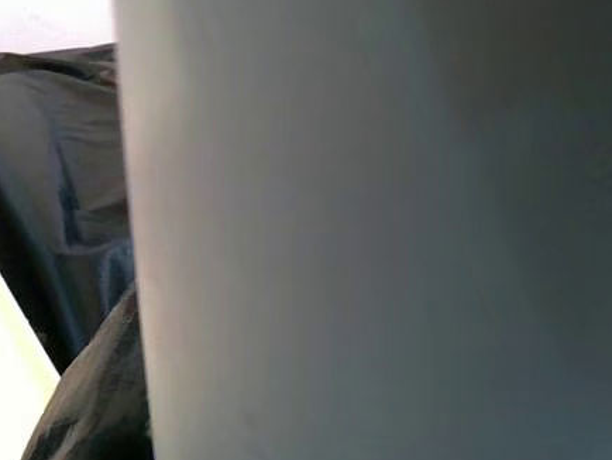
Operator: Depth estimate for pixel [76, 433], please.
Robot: 6.1 centimetres
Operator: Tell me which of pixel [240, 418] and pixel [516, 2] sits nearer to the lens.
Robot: pixel [516, 2]
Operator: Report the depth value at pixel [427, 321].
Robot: 5.1 centimetres
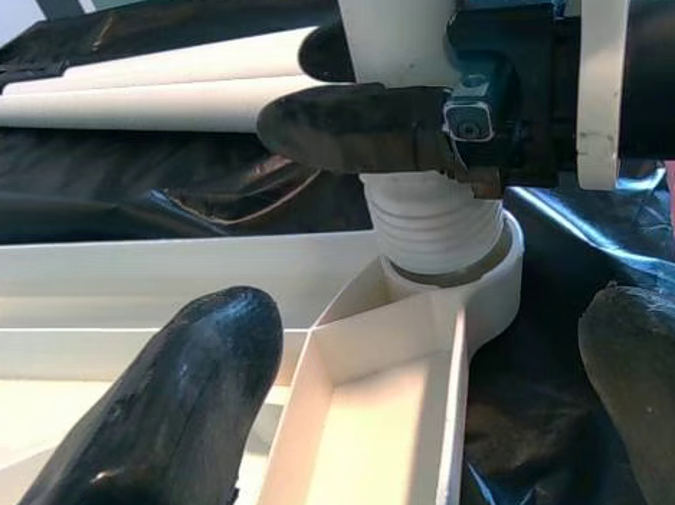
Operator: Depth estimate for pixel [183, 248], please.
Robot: 26.6 centimetres
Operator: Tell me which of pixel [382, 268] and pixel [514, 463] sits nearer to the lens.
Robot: pixel [514, 463]
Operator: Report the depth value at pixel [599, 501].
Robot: 15.6 centimetres
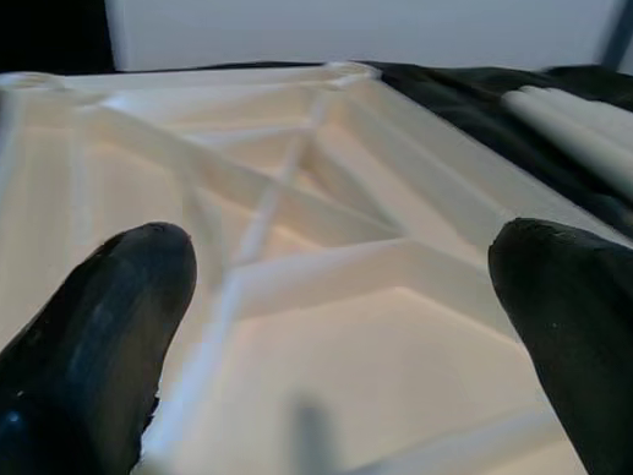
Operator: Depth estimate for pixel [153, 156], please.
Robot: 37.4 centimetres
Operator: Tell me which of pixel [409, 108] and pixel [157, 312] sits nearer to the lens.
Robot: pixel [157, 312]
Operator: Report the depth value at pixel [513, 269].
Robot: 9.4 centimetres
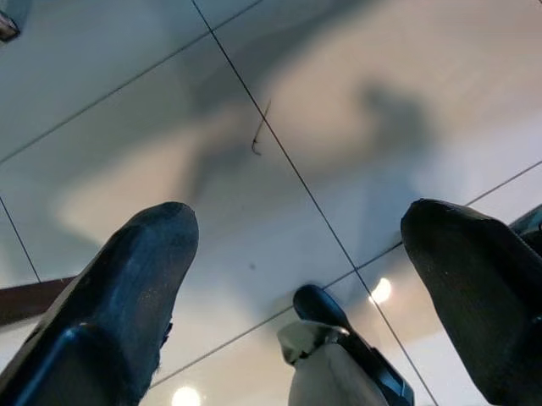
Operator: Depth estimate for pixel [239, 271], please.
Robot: 64.5 centimetres
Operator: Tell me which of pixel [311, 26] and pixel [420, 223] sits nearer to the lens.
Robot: pixel [420, 223]
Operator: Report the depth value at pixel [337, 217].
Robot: 64.0 centimetres
